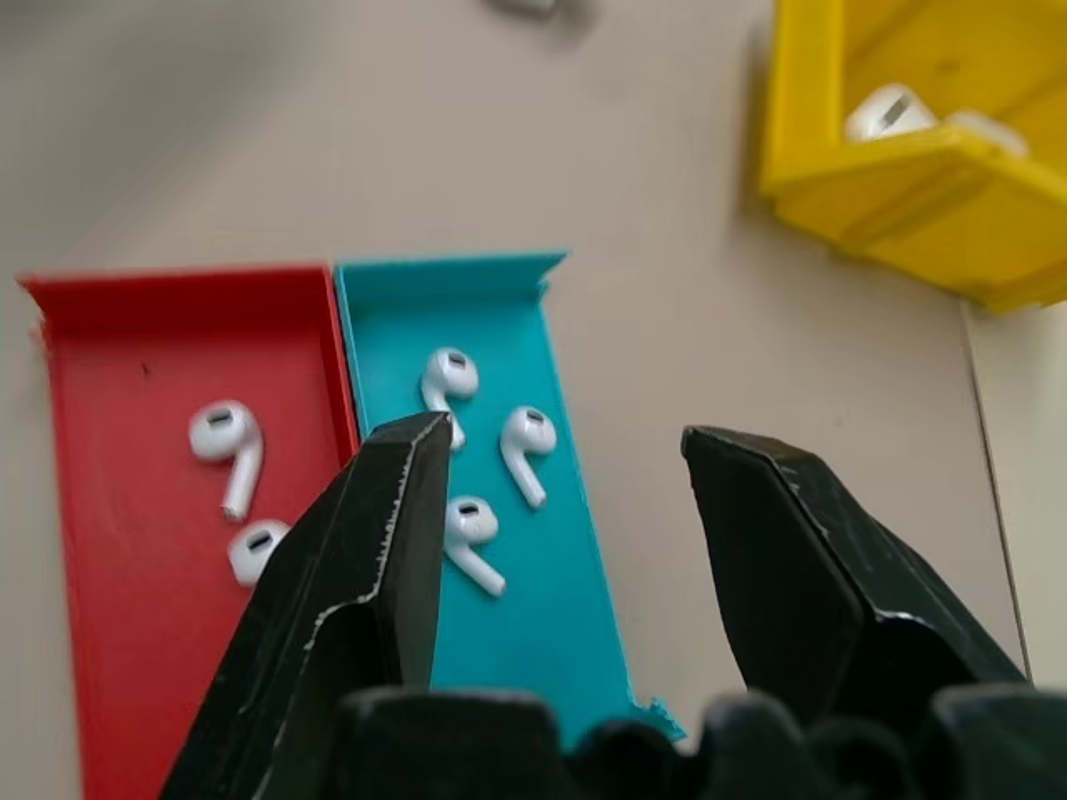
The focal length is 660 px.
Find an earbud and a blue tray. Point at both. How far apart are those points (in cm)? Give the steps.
Earbud: pixel (224, 432), depth ≈ 17.5 cm
Blue tray: pixel (546, 640), depth ≈ 20.1 cm
Offset across the image ≈ 10.8 cm
Depth offset = 20.1 - 17.5 = 2.6 cm
Straight-line distance = √(offset across the image² + depth offset²) = √(10.8² + 2.6²) = 11.1 cm
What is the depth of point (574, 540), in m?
0.214
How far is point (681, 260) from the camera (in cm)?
26.4
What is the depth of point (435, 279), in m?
0.204
